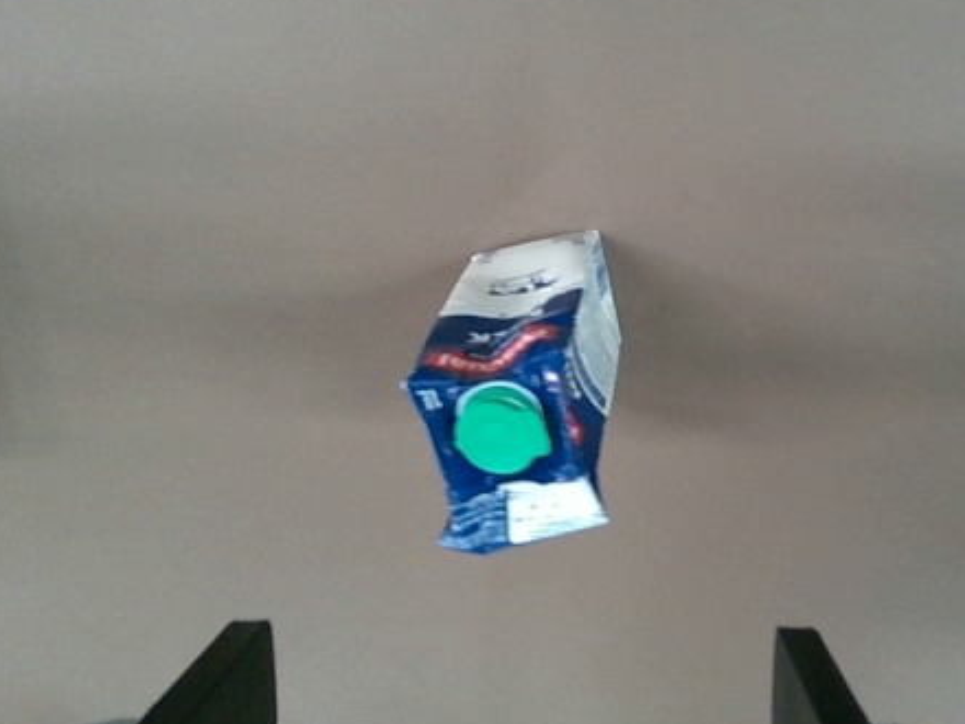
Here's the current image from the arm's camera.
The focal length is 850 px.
Judging by the image, how wide do you think the green cap is? -> 35 millimetres
